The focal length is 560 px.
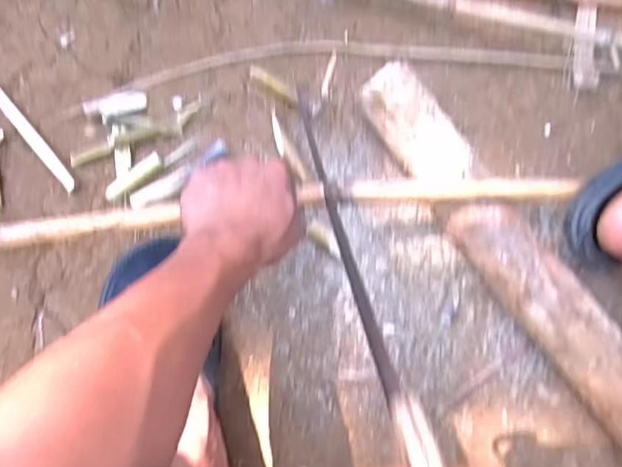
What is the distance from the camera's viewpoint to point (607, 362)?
50.3cm

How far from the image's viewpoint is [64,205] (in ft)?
1.755

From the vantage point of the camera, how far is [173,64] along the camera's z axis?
565 mm

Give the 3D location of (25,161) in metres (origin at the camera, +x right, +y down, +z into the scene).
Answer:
(-0.280, -0.070, 0.531)

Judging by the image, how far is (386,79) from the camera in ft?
1.709

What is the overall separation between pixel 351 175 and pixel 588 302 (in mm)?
246

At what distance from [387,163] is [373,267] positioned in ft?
0.353

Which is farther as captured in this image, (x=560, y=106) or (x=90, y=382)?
(x=560, y=106)

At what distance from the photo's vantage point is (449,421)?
54.4cm

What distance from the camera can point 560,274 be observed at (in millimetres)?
513

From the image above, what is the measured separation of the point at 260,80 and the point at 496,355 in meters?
0.359

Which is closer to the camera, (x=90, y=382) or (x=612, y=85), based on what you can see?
(x=90, y=382)

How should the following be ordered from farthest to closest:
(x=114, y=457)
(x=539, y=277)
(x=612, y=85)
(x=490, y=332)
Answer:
(x=612, y=85), (x=490, y=332), (x=539, y=277), (x=114, y=457)

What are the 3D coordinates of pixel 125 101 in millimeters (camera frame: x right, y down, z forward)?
(-185, -131, 546)

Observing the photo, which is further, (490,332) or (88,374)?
(490,332)

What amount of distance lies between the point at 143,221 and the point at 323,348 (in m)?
0.216

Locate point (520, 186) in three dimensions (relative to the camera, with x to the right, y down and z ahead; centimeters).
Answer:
(18.5, -4.1, 50.6)

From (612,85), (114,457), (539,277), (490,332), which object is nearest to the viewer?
(114,457)

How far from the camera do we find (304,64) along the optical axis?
573 millimetres

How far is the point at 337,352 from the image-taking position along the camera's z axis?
1.768 ft

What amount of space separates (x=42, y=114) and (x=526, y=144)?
0.493 metres

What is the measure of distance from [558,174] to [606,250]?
0.370 feet

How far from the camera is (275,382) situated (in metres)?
0.534
